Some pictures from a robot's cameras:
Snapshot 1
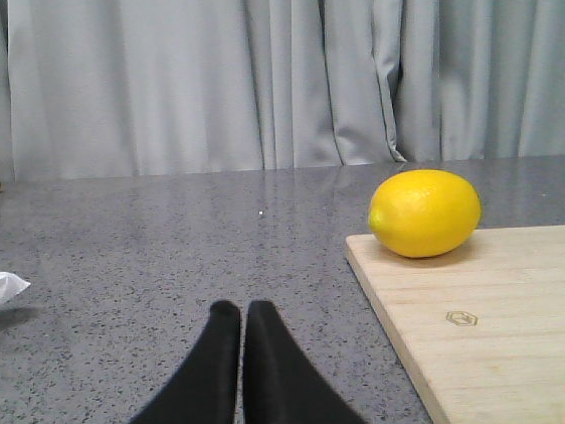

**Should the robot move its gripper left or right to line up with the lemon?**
Right.

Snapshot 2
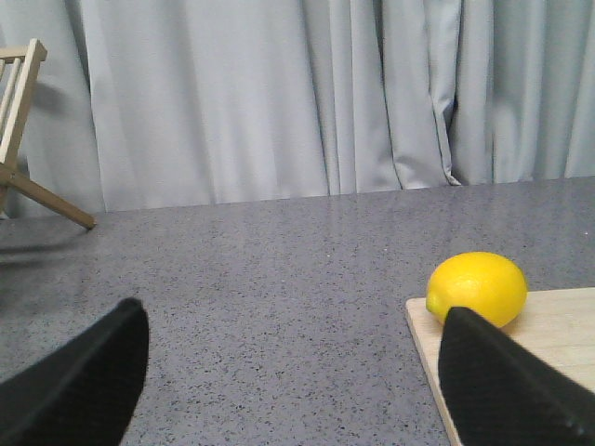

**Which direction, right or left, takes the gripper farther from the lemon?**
Left.

